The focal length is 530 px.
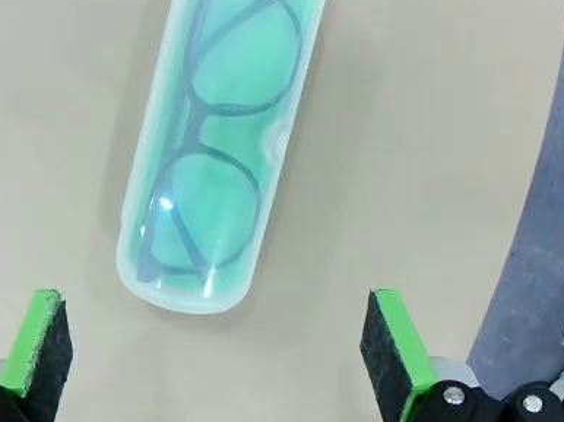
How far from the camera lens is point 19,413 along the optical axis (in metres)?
0.086

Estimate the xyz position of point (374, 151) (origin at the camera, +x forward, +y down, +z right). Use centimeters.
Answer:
(24.7, -2.8, 4.4)

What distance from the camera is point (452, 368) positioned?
107 mm

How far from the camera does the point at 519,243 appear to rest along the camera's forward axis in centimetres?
125.1

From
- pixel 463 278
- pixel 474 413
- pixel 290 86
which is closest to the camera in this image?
pixel 474 413

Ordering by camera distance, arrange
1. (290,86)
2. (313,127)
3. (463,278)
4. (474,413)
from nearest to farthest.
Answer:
1. (474,413)
2. (290,86)
3. (313,127)
4. (463,278)

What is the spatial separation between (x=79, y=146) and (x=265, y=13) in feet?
0.344

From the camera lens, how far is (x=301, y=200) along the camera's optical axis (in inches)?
9.79

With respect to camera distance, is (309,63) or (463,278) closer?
(309,63)

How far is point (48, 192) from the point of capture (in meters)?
0.235

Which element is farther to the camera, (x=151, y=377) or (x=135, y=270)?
(x=151, y=377)

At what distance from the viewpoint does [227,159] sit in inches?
8.61

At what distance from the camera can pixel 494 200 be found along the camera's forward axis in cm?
25.9

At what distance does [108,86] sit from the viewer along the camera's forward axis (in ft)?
0.746

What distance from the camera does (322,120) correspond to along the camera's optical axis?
24.1 centimetres

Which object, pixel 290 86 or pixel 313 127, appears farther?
pixel 313 127

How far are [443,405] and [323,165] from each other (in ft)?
0.535

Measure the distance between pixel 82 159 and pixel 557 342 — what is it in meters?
1.463

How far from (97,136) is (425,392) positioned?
188mm

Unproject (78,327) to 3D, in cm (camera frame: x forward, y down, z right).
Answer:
(25.3, 6.1, -10.3)

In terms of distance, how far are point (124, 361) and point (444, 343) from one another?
0.170 metres

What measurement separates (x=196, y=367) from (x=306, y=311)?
6.4 centimetres

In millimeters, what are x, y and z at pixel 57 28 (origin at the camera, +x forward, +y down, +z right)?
(218, -83, -103)
